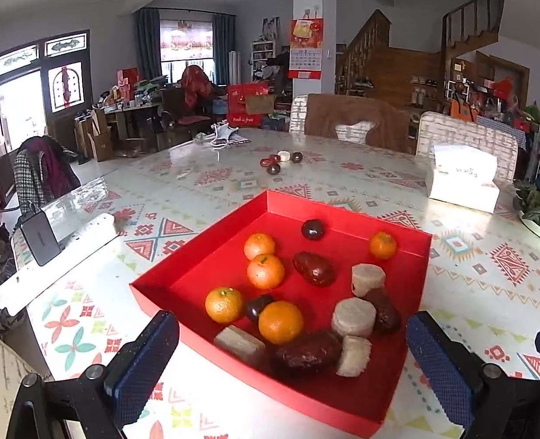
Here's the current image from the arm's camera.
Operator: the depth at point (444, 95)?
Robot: 219.2 centimetres
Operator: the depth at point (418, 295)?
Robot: 21.3 centimetres
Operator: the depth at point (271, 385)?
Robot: 15.0 centimetres
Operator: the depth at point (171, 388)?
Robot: 17.1 centimetres
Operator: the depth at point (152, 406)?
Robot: 15.5 centimetres
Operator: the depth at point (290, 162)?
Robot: 60.6 centimetres
